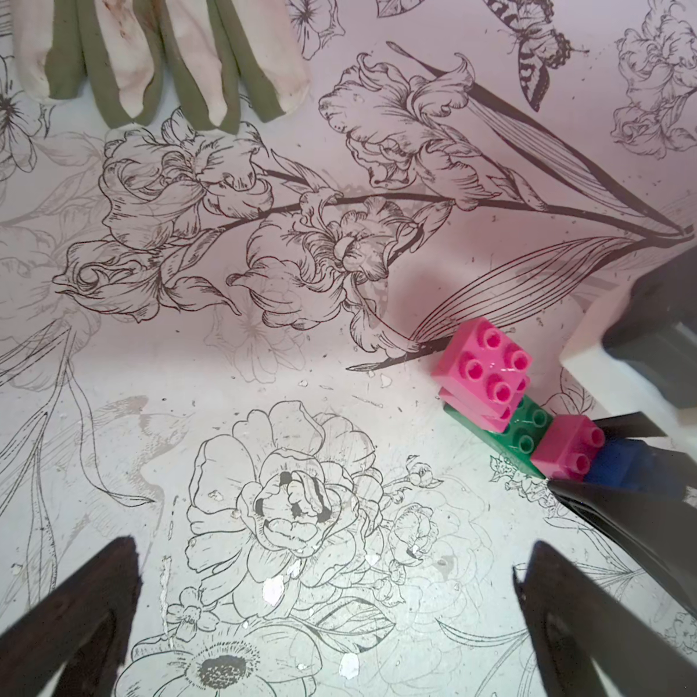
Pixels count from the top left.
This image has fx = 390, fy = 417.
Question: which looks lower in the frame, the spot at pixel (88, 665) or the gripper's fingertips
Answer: The spot at pixel (88, 665).

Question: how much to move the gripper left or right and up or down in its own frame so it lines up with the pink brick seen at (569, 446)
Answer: Right: 4.7 inches, then down: 1.8 inches.

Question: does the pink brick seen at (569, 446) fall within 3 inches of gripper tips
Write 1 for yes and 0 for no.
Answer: 0

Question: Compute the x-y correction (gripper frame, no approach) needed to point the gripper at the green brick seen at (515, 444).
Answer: Right: 3.9 inches, then down: 2.2 inches.

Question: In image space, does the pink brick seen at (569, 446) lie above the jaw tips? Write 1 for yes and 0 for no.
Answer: 1.

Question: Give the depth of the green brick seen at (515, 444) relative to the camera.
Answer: 8.4 inches.

